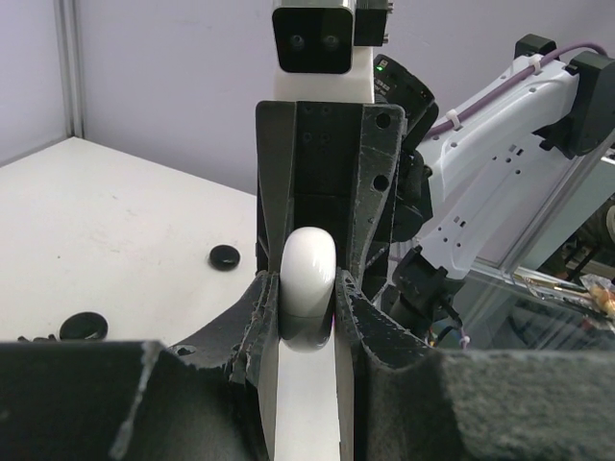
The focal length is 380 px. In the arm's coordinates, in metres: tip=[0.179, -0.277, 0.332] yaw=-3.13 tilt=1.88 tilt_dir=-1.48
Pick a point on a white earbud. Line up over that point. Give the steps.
White earbud: at (308, 258)
Where the gripper would land: (308, 279)
Offset right in the picture ≈ -0.004 m
Offset up in the picture ≈ -0.010 m (measured parallel to the ground, though from here the point appears above the landing spot)
Picture right, in the arm's axes = (cos(yaw), sin(yaw)) = (cos(-3.13), sin(-3.13)) = (-1.000, -0.012)
Picture up, in the arm's axes = (-sin(yaw), cos(yaw)) = (0.012, -1.000)
Move = offset right × picture right + offset up × picture up = -0.004 × (-1.000, -0.012) + (-0.010) × (0.012, -1.000) = (0.004, 0.010) m
Target = tip + move = (0.179, -0.277) + (0.004, 0.010) = (0.183, -0.267) m
Length of the move = √(0.004² + 0.010²) = 0.011 m
Lined up before the move (within 0.02 m)? 0.011 < 0.02, so yes
